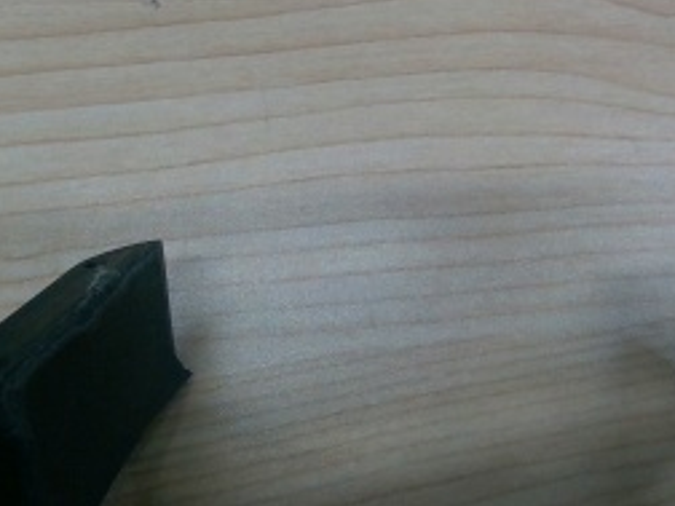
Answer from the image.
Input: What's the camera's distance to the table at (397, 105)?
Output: ~12.1 centimeters
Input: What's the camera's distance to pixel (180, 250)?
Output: ~10.9 centimeters
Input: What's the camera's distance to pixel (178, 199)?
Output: ~11.4 centimeters
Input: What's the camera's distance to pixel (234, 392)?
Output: ~9.8 centimeters
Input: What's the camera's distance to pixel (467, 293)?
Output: ~10.3 centimeters
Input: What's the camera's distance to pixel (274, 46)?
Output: ~13.0 centimeters
